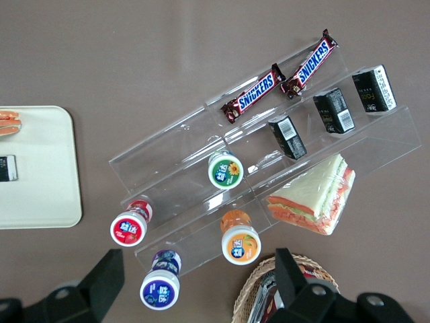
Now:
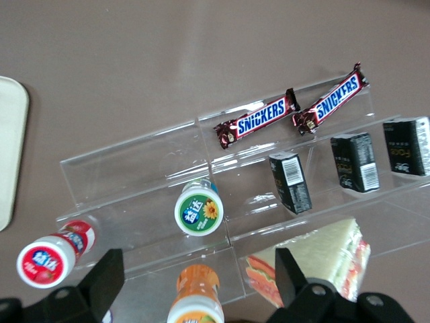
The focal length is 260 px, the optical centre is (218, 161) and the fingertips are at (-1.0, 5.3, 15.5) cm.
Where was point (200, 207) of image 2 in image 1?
[226, 168]
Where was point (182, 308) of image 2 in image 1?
[229, 234]
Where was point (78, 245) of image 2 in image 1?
[145, 215]
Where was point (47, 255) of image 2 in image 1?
[128, 224]
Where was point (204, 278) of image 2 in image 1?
[239, 216]
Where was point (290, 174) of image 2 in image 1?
[286, 131]
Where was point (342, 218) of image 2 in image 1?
[330, 155]
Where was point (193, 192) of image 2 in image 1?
[219, 158]
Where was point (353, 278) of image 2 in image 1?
[342, 193]
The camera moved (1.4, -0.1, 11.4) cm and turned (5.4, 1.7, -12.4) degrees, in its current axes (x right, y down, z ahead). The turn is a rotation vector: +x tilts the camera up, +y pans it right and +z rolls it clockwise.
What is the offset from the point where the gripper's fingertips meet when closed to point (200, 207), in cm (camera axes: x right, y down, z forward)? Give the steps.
Match in image 1: (226, 168)
Lens distortion: small
With the camera's turn undone = (226, 168) rotated by (-5.4, -1.7, 12.4) degrees = (214, 193)
Disparity in x = 214 - 200 = 14 px
Pixels from centre = 214 - 218 = -4 px
Depth = (focal length × move right - pixels from centre × move ahead) / disparity = (260 × 1.4 - (-4) × 11.4) / 14 = (364 - (-45.6)) / 14 = 409.6 / 14 = 29.3 cm
Right of the camera = (x - centre x) × depth / focal length = (200 - 218) × 29.3 / 260 = -2.0 cm
Down from the camera = (y - centre y) × depth / focal length = (207 - 161) × 29.3 / 260 = 5.2 cm
Offset = (right, down, depth) - fingertips = (-2.0, 5.2, 29.3) - (-1.0, 5.3, 15.5) = (-1.0, -0.1, 13.8) cm
Between the fingers? no
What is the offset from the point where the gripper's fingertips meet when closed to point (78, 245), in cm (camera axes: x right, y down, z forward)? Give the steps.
Match in image 1: (145, 215)
Lens distortion: small
With the camera's turn undone = (145, 215) rotated by (-5.4, -1.7, 12.4) degrees = (122, 223)
Disparity in x = 122 - 78 = 44 px
Pixels from centre = 122 - 218 = -96 px
Depth = (focal length × move right - pixels from centre × move ahead) / disparity = (260 × 1.4 - (-96) × 11.4) / 44 = (364 - (-1094.4)) / 44 = 1458.4 / 44 = 33.1 cm
Right of the camera ≈ -18.0 cm
Down from the camera ≈ 10.8 cm
Offset = (right, down, depth) - fingertips = (-18.0, 10.8, 33.1) - (-1.0, 5.3, 15.5) = (-17.0, 5.5, 17.6) cm
Between the fingers? no
